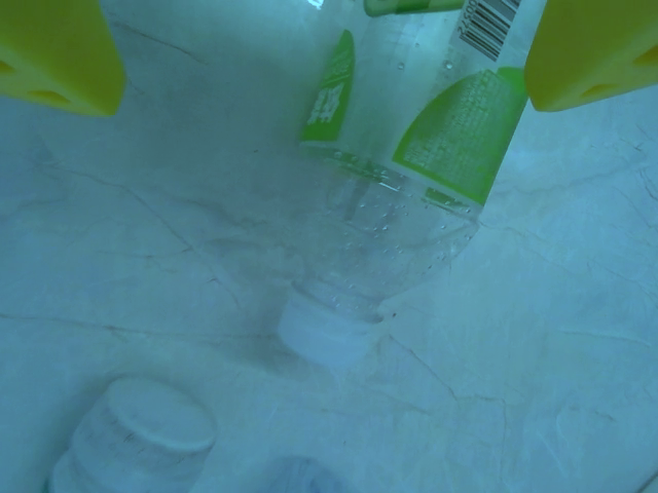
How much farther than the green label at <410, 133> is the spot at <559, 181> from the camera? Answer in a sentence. The depth of the spot at <559, 181> exceeds that of the green label at <410, 133> by 9.6 cm.
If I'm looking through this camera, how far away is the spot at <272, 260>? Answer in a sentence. Seen from the camera, the spot at <272, 260> lies at a depth of 15.8 cm.
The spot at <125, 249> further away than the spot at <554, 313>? No.
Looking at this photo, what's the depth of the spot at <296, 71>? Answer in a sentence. In camera coordinates, the spot at <296, 71> has a depth of 14.5 cm.
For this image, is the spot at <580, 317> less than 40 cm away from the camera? Yes.
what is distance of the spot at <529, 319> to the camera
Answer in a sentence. Looking through the camera, the spot at <529, 319> is about 21.6 cm away.
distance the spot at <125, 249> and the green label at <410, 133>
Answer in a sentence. Going straight from the spot at <125, 249> to the green label at <410, 133> covers 10.2 cm.
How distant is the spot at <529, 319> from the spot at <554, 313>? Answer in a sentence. Taking depth into account, the spot at <554, 313> and the spot at <529, 319> are 1.7 cm apart.
